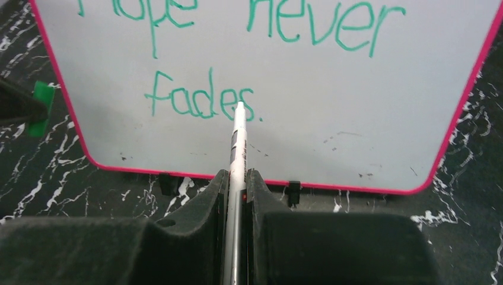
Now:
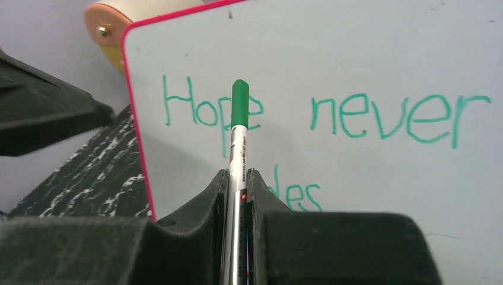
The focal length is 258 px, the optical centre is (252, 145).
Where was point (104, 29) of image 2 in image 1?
out of view
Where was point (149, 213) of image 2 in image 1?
[70, 126]
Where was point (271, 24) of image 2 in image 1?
out of view
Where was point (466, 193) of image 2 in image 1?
[373, 98]
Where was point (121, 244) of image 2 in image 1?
on the gripper
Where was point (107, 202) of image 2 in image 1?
hidden
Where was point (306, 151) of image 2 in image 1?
[242, 54]
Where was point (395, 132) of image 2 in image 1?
[325, 38]
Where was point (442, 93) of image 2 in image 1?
[369, 1]
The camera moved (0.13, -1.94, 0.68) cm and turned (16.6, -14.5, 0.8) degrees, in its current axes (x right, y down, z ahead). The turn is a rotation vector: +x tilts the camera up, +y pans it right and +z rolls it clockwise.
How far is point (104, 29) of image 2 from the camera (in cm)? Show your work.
In image 1: out of view, so can't triangulate
Estimated depth: about 50.0 cm
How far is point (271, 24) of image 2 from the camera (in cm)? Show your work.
In image 1: out of view, so can't triangulate
Estimated depth: about 23.1 cm
